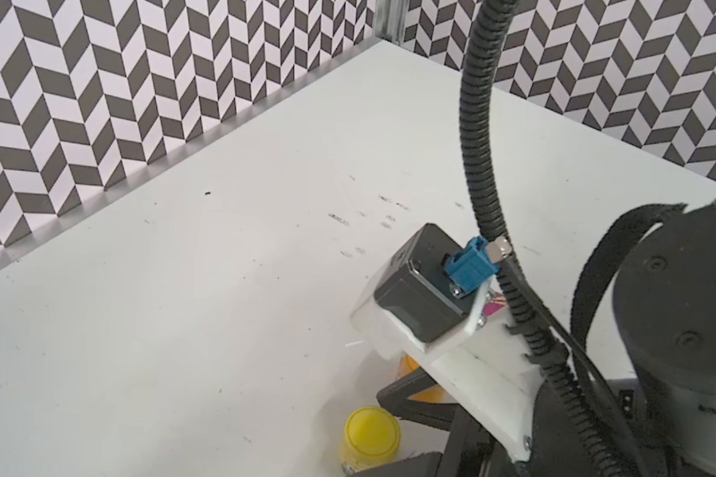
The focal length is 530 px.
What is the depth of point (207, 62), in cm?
52.7
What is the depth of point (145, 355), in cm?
38.6
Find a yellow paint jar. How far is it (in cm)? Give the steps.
Location: (366, 459)
Endpoints: (341, 445), (400, 429)
Span in the image = √((400 - 341)² + (445 - 429)²) = 61 px
Actual span ≈ 3.7 cm
Distance = focal length · actual span / span in the image = 530 · 3.7 / 61 = 32.1 cm
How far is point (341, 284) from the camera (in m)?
0.438
